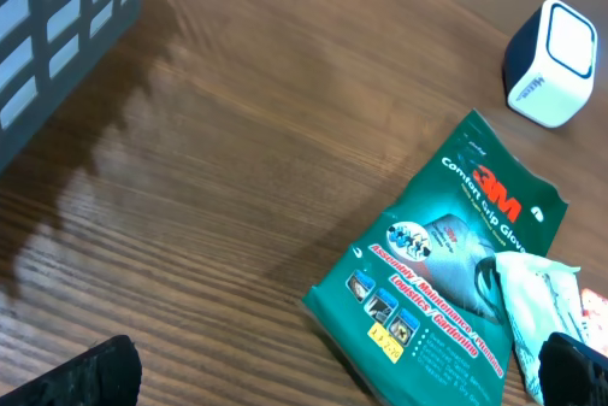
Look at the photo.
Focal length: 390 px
**gripper has to go left to reach the packet @ <406, 305>?
[A] No [B] Yes**
[A] No

**From the fingertips, how far forward (along the gripper axis) is the packet @ <406, 305>?
[A] 7.4 cm [B] 11.5 cm [C] 17.8 cm [D] 27.7 cm**
[B] 11.5 cm

